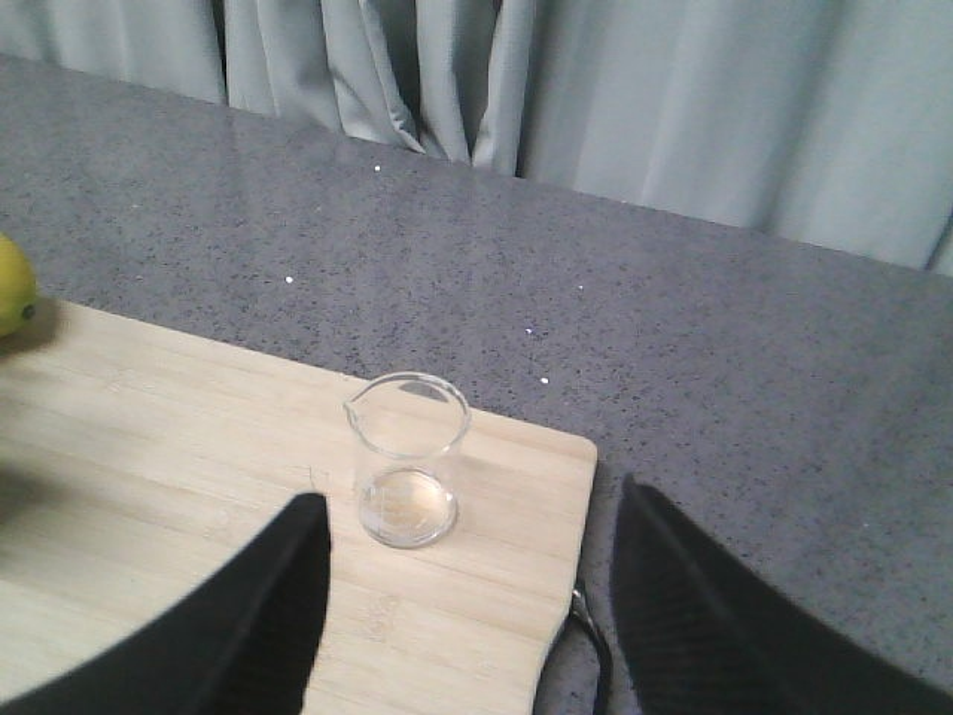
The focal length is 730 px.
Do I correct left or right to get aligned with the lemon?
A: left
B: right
A
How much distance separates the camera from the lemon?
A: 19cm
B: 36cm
B
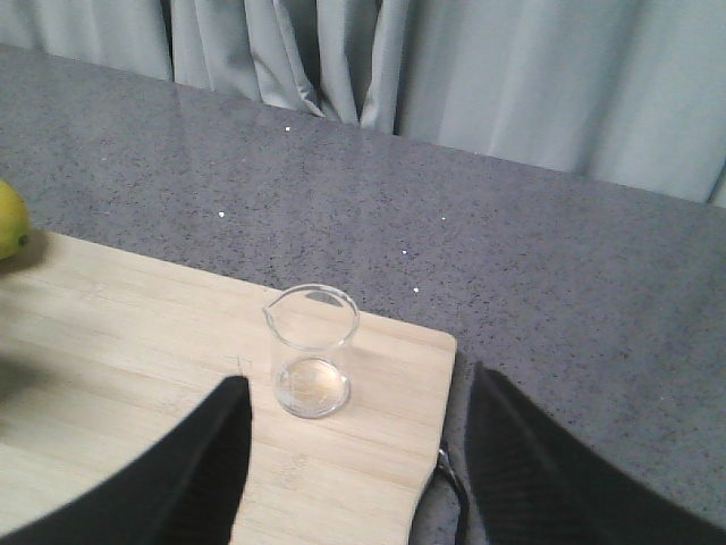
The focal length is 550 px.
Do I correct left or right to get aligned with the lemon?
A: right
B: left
B
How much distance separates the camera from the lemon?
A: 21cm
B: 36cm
B
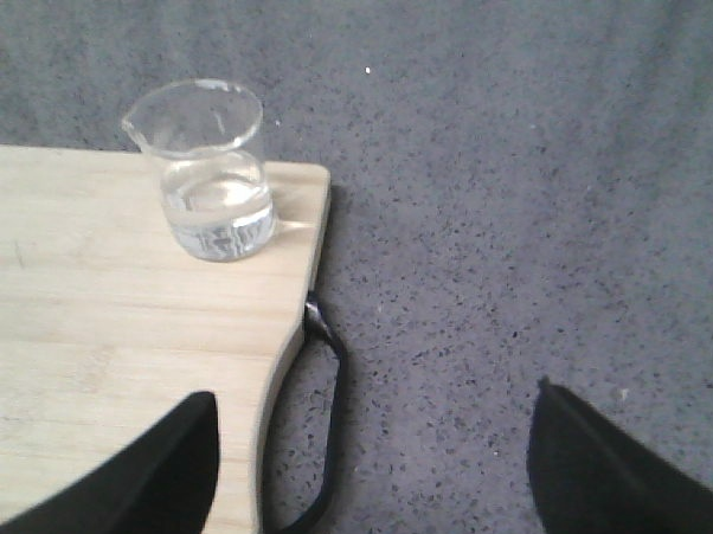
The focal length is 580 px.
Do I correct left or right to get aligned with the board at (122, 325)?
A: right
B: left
B
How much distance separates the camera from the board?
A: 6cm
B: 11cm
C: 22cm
C
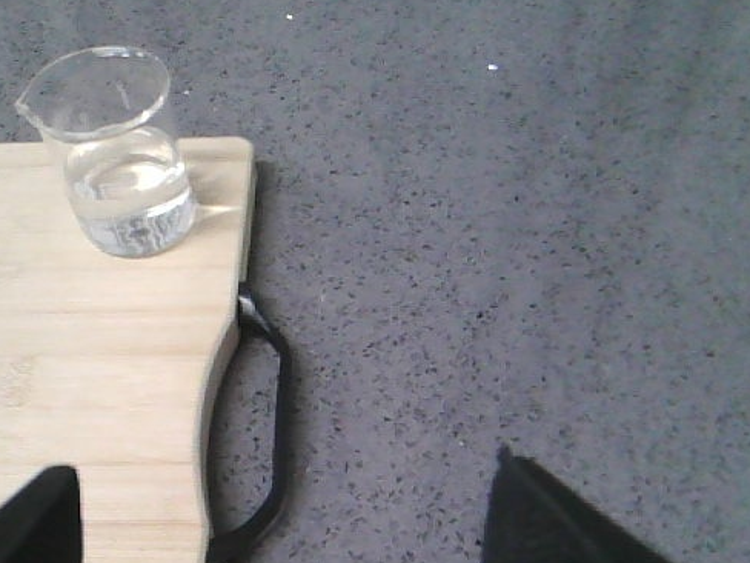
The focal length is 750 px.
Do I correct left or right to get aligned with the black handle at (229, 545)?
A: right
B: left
B
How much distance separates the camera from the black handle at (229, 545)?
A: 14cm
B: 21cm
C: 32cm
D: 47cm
B
